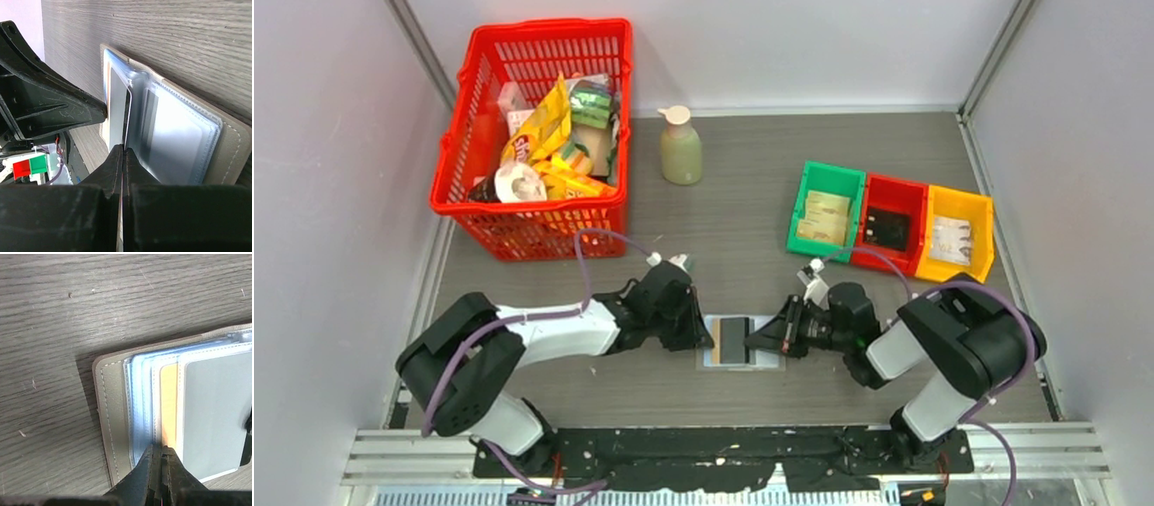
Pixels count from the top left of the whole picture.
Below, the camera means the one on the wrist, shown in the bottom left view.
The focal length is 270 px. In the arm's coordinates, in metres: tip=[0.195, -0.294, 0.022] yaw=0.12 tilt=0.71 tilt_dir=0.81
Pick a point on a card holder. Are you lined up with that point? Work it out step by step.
Card holder: at (110, 417)
Going straight down, the gripper lands at: (150, 443)
Error right in the image ≈ -0.024 m
Error up in the image ≈ 0.025 m
Image right, in the arm's axes = (cos(yaw), sin(yaw)) = (cos(0.12), sin(0.12)) = (0.993, 0.120)
Image up, in the arm's axes = (-sin(yaw), cos(yaw)) = (-0.120, 0.993)
Move = error right × image right + error up × image up = -0.024 × (0.993, 0.120) + 0.025 × (-0.120, 0.993) = (-0.027, 0.022) m
New position = tip + move = (0.195, -0.294) + (-0.027, 0.022) = (0.168, -0.272) m
Length of the move = √((-0.027)² + 0.022²) = 0.035 m
Lined up (within 0.02 m)? 0.035 ≥ 0.02, so no
